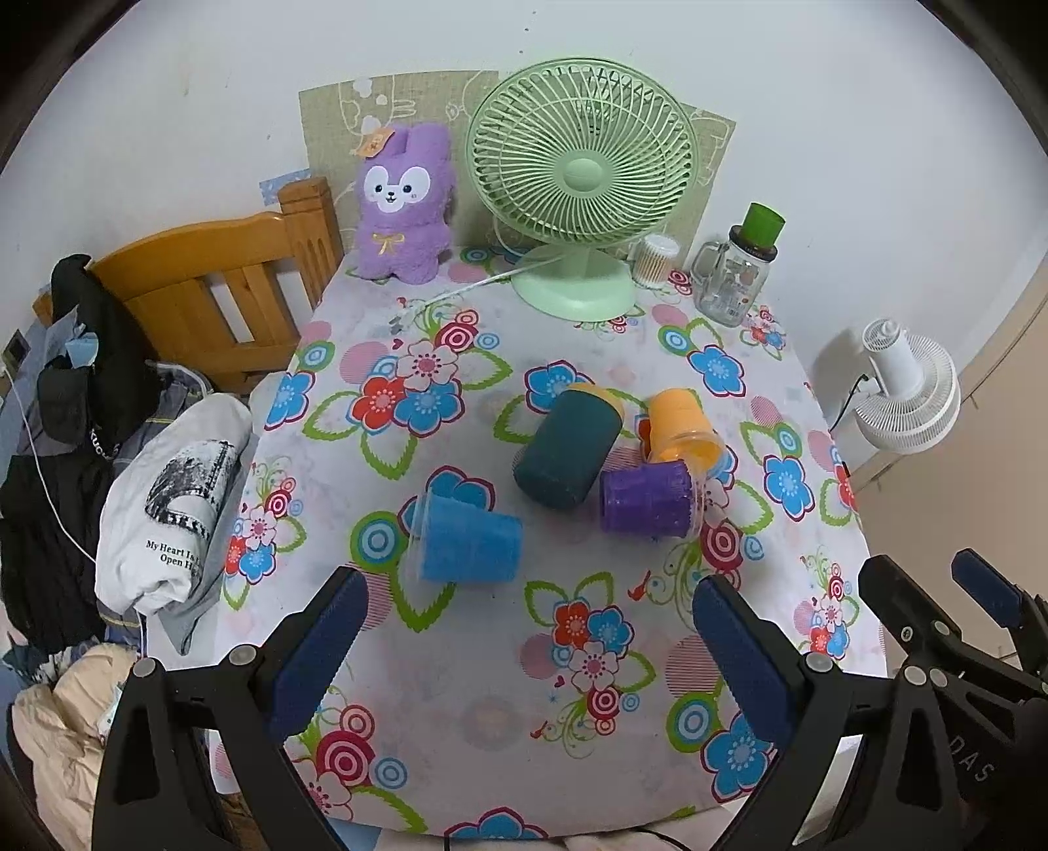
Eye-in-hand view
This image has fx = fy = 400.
**Question:** The green desk fan seen at (580, 176) — depth? Roughly is fine. Tell me briefly.
**Answer:** It's roughly 29 centimetres from the lens.

**Question:** How far is the purple cup seen at (648, 499) located from the purple plush toy seen at (403, 203)? Roughly is fine. Tell me briefly.
**Answer:** They're about 44 centimetres apart.

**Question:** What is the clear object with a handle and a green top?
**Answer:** It is a clear glass mug-style jar with a green lid.

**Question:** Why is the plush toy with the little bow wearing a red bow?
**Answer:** The plush toy's bow is actually yellow, not red.

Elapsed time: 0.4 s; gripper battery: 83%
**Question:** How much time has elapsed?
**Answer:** 0.4 s

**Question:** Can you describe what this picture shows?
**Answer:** A gripper reaches over a table with a flowery cloth holding several colourful cups, a fan, a plush toy and a glass jar, with a wooden bed frame and a pile of clothes to the left.

